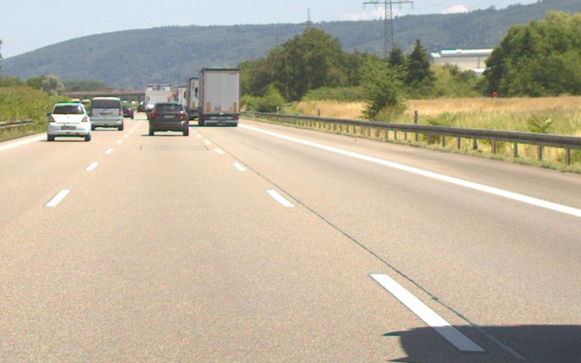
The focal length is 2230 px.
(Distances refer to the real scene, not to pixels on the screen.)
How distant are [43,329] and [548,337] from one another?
3343 millimetres

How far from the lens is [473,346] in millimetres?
14127

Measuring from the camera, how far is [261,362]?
1314cm

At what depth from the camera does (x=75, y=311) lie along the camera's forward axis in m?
16.2

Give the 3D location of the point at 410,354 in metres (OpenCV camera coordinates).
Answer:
(0.73, 1.04, 13.62)

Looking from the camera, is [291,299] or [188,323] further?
[291,299]

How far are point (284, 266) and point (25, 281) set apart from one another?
287cm

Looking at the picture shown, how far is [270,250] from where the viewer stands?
74.8ft

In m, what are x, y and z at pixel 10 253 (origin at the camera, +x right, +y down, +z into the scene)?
(-2.77, 0.72, 22.03)

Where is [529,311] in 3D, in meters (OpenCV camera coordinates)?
(1.75, 0.95, 16.57)

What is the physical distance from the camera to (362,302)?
1711 cm

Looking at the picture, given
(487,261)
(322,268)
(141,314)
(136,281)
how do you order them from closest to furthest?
(141,314) → (136,281) → (322,268) → (487,261)

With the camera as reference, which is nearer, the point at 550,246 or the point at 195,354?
the point at 195,354

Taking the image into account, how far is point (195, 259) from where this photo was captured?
21.3 meters

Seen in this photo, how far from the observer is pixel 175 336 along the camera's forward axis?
14576 millimetres

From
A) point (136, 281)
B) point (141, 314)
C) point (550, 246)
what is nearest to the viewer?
point (141, 314)

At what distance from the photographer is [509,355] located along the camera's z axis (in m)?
13.7

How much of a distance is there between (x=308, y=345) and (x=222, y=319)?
1.63 meters

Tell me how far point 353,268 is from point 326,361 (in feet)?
23.3

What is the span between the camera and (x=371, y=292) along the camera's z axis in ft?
59.0

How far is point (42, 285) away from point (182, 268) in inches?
89.5

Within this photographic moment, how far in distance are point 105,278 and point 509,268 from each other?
3.86 meters

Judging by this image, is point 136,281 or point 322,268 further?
point 322,268
